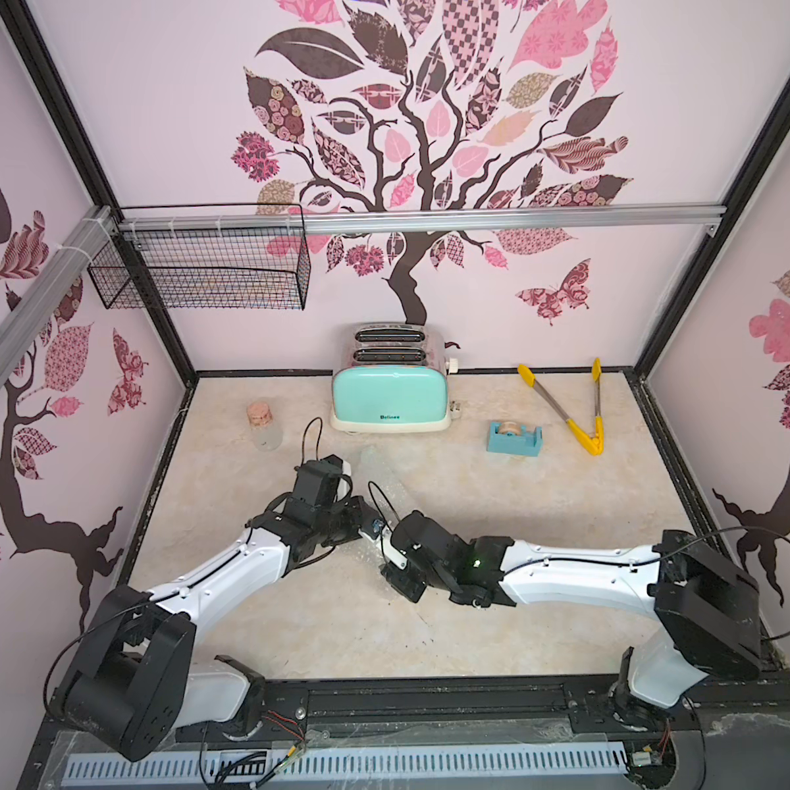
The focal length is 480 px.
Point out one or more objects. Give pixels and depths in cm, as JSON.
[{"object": "yellow metal kitchen tongs", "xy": [595, 443], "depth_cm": 106.2}, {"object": "mint green toaster", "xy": [395, 379], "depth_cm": 99.1}, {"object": "black wire basket", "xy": [144, 262], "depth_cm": 100.4}, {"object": "small pink lidded jar", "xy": [266, 436], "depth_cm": 106.8}]
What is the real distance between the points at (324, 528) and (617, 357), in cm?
92.7
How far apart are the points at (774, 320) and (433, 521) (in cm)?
73.1
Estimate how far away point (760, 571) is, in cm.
89.6
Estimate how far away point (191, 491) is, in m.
1.018
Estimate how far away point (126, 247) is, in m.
0.947
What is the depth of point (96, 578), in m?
0.886
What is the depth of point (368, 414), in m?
1.058
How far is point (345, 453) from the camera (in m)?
1.084
